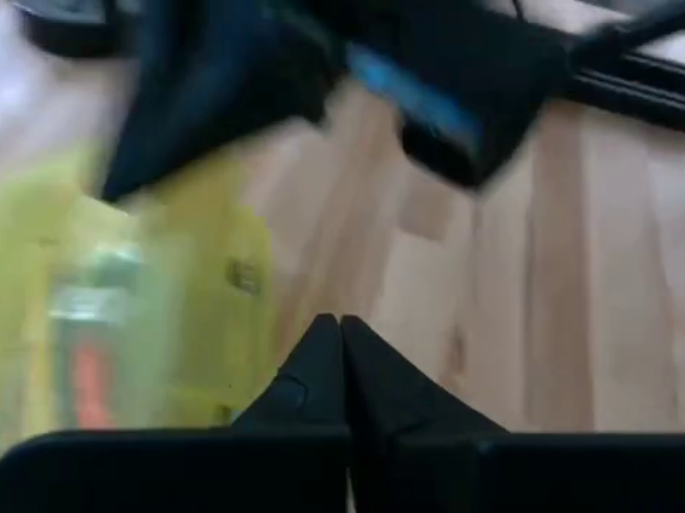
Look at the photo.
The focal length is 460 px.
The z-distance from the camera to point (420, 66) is 4.6in.
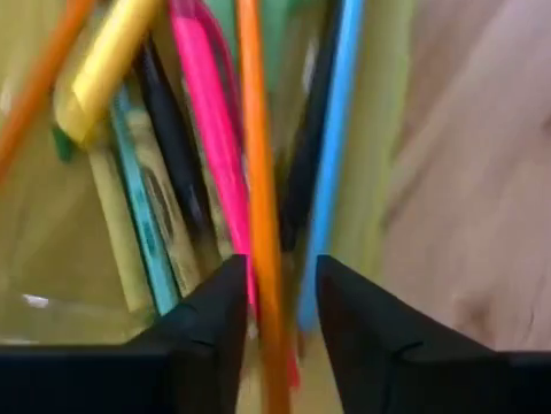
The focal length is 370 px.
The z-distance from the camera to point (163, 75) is 4.6in.
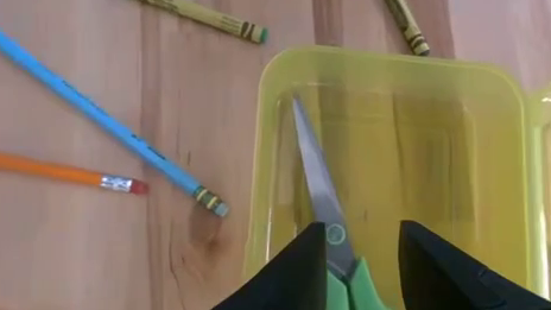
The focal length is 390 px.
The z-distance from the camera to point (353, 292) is 7.8in.
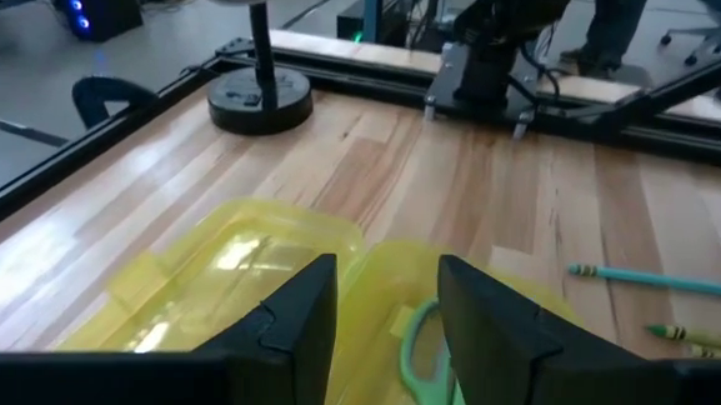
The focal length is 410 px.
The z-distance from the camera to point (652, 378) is 1.6in.
